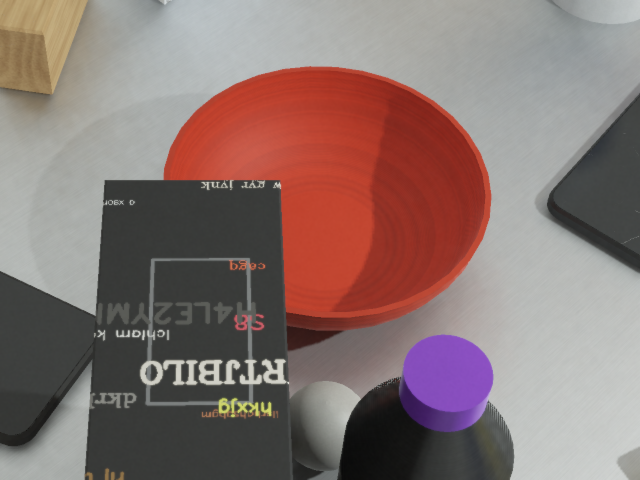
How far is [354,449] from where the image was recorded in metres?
0.458

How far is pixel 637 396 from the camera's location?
0.621 m

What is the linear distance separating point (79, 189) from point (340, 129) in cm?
14.1

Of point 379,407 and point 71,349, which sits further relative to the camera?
point 71,349

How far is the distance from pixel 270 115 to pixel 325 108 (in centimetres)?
3.0

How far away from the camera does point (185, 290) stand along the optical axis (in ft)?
1.410

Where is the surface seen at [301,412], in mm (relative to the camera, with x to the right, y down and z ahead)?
(-8, 75, 562)

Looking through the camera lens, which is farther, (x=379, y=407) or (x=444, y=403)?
(x=379, y=407)

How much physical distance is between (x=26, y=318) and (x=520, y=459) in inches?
9.52

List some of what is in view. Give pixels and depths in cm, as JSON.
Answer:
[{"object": "bowl", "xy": [348, 187], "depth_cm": 68.5}]

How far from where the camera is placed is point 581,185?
0.691 meters

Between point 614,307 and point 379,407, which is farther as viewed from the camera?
point 614,307

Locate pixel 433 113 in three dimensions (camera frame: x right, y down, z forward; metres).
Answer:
(0.058, -0.065, 0.665)

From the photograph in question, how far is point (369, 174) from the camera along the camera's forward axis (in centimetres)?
68.6

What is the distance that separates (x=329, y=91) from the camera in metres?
0.682

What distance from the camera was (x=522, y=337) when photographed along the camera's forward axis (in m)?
0.638

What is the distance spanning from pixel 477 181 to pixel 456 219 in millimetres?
23

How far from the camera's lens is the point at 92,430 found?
395 mm
